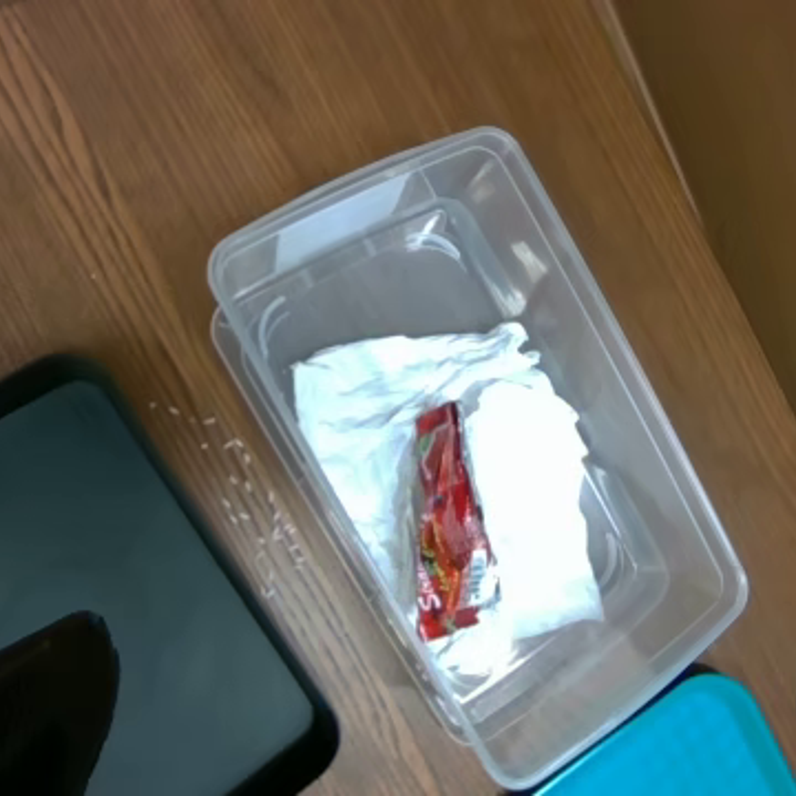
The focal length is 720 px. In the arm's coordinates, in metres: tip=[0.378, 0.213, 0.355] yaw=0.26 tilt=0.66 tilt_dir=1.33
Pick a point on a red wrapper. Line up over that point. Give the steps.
Red wrapper: at (456, 582)
Where the gripper would land: (251, 519)
Error right in the picture ≈ 0.111 m
Error up in the picture ≈ -0.035 m
Picture right, in the arm's axes = (cos(yaw), sin(yaw)) = (cos(0.26), sin(0.26)) = (0.966, 0.257)
Picture up, in the arm's axes = (-sin(yaw), cos(yaw)) = (-0.257, 0.966)
Move = error right × picture right + error up × picture up = 0.111 × (0.966, 0.257) + (-0.035) × (-0.257, 0.966) = (0.116, -0.005) m
New position = tip + move = (0.378, 0.213) + (0.116, -0.005) = (0.494, 0.208) m
Length of the move = √(0.116² + (-0.005)²) = 0.116 m
Lined up already (within 0.02 m)? 0.116 ≥ 0.02, so no
